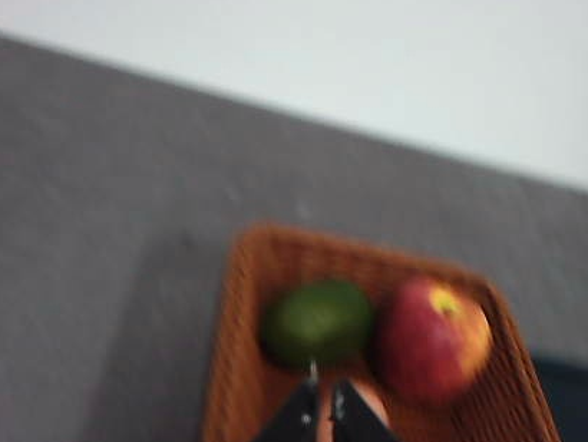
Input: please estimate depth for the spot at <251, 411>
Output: Estimated at 36.3cm.
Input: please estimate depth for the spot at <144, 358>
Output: Estimated at 41.5cm.
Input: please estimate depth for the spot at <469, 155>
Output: Estimated at 79.2cm.
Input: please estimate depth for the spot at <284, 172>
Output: Estimated at 64.8cm.
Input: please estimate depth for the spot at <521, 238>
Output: Estimated at 66.7cm.
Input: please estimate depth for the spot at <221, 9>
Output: Estimated at 69.9cm.
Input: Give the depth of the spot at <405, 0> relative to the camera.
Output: It's 68.6cm away.
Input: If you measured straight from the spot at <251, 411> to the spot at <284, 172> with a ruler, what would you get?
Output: It comes to 32.4cm.
